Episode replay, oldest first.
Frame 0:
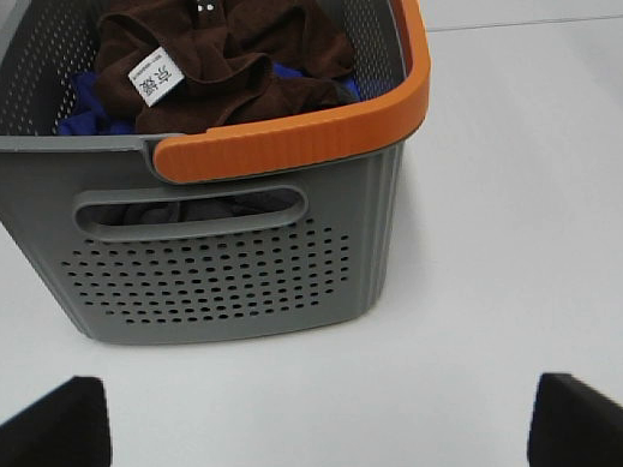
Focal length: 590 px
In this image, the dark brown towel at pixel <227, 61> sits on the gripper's left.
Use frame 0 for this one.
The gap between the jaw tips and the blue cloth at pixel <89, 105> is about 43.6 centimetres.
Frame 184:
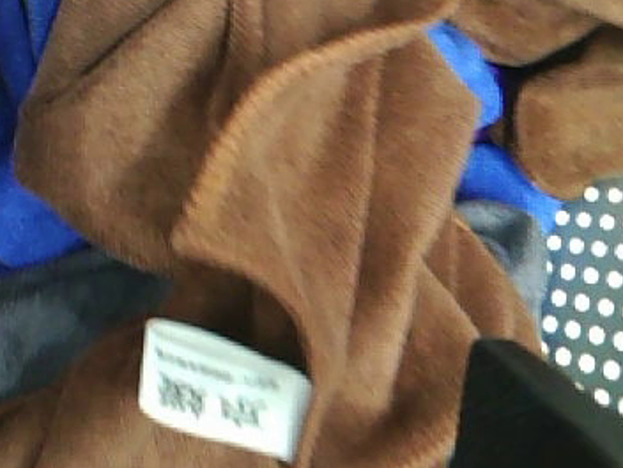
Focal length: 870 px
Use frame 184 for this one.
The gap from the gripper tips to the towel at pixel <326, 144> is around 9.3 centimetres.
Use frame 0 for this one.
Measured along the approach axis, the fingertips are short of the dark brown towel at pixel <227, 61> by 35.6 centimetres.
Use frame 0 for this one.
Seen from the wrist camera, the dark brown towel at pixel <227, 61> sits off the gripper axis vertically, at 5.5 centimetres up.
